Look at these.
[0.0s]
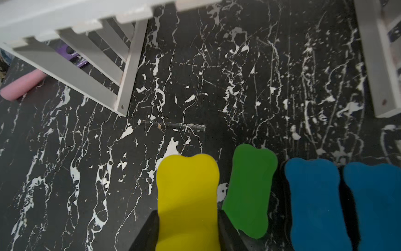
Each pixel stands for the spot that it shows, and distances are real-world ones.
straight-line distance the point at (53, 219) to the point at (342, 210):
33.4cm
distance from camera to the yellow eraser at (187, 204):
8.3cm
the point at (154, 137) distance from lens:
20.2cm
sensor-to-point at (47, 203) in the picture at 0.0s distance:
21.1cm
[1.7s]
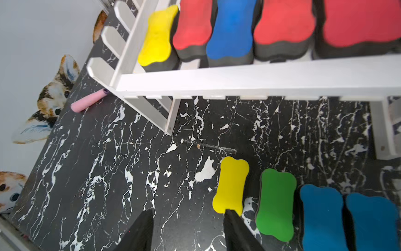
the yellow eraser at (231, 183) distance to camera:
21.3cm
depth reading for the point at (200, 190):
24.0cm
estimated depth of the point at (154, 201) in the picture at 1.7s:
25.4cm
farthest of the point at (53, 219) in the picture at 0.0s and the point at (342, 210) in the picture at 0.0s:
the point at (53, 219) in the picture at 0.0s
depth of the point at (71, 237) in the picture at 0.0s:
18.8cm
